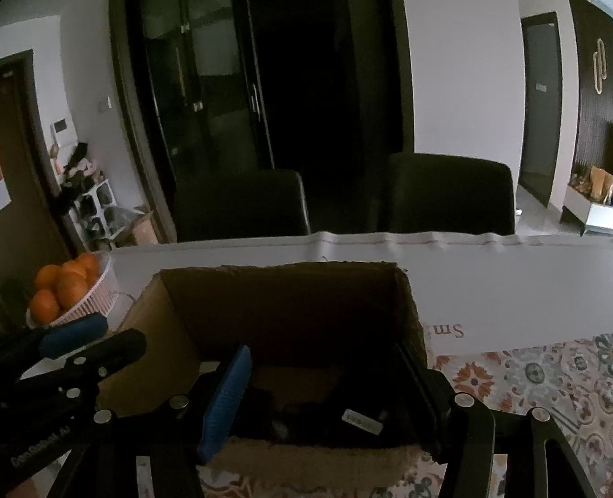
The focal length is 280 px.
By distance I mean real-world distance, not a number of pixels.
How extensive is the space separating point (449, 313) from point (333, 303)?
0.678 ft

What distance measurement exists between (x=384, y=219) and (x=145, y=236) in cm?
150.9

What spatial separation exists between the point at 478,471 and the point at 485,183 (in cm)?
73.3

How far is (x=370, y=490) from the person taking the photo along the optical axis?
0.176m

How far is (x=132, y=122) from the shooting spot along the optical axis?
4.249ft

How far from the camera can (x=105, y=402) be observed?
14.6cm

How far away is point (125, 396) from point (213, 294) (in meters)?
0.127

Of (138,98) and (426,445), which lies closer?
(426,445)

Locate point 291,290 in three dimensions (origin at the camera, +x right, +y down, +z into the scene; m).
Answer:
(-0.013, 0.035, 0.237)

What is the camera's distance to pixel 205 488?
0.619 ft

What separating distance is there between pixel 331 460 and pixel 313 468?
0.086 ft

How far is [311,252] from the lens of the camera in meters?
0.520

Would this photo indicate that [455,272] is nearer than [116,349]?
No

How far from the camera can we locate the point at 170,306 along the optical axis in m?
0.262

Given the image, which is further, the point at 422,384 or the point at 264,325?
the point at 264,325

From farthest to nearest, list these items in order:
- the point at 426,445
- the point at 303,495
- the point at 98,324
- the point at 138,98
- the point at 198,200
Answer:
the point at 138,98, the point at 198,200, the point at 303,495, the point at 98,324, the point at 426,445

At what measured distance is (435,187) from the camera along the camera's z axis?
0.645 metres

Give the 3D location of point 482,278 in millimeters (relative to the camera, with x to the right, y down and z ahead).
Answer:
(284, 43, 388)

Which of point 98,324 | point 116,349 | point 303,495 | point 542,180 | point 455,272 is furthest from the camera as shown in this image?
point 542,180

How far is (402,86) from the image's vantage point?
102.4 centimetres

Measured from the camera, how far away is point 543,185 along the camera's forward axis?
209.4 cm

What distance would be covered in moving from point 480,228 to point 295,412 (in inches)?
24.57

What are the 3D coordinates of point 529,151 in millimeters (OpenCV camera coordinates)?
(2511, -1196, 2318)
